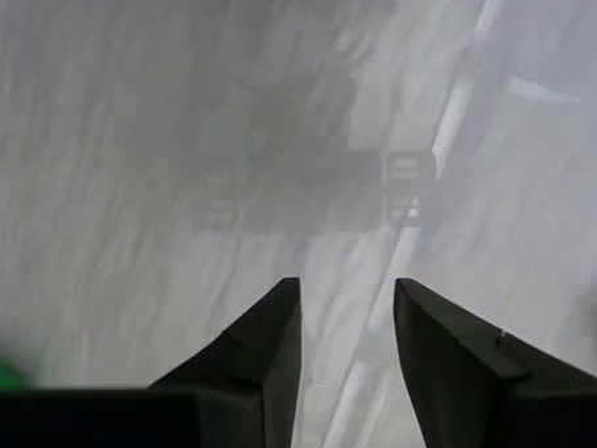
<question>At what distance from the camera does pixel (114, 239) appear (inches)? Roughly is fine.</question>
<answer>7in</answer>
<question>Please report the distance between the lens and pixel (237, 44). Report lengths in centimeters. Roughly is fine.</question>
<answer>16cm</answer>
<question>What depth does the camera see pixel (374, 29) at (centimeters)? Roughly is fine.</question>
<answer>16cm</answer>
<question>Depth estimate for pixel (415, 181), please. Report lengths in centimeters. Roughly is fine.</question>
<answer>17cm</answer>
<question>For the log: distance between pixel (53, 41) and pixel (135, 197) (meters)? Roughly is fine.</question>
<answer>0.06m</answer>
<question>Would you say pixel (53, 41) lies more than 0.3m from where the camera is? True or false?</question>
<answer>false</answer>
